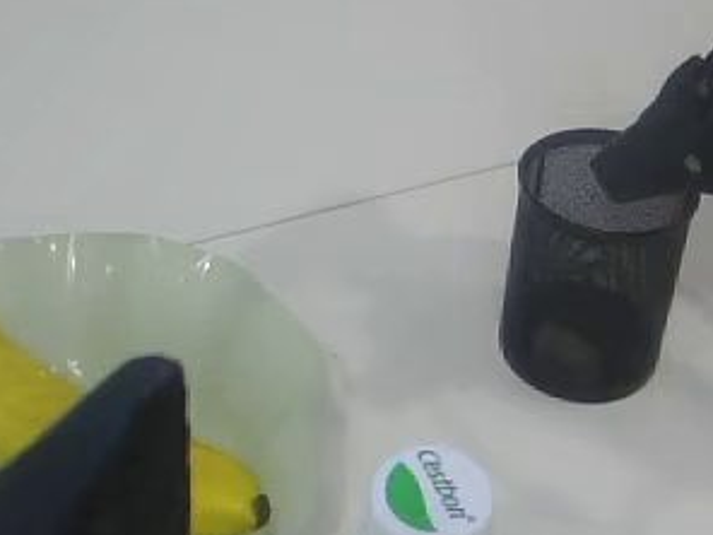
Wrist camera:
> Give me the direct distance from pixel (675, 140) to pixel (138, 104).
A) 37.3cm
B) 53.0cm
A) 37.3cm
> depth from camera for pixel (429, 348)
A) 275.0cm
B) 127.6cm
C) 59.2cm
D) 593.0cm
C) 59.2cm
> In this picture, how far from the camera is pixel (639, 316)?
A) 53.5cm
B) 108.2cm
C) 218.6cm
A) 53.5cm
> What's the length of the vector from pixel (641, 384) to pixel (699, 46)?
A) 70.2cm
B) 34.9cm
B) 34.9cm
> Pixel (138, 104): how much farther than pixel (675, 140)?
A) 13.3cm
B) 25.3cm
B) 25.3cm
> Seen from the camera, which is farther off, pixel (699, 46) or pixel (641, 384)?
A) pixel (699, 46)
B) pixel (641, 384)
A) pixel (699, 46)
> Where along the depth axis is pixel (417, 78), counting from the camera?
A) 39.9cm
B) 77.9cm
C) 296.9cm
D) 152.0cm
B) 77.9cm
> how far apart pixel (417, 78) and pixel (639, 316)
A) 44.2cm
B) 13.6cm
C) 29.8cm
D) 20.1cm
C) 29.8cm
